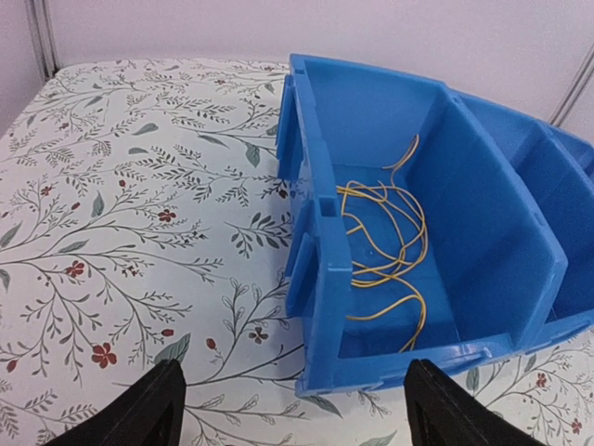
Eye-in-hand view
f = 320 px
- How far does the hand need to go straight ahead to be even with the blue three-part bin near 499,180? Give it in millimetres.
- approximately 120 millimetres
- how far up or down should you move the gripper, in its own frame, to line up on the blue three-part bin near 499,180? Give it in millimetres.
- 30 millimetres up
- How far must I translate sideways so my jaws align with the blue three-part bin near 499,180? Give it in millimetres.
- 143 millimetres right
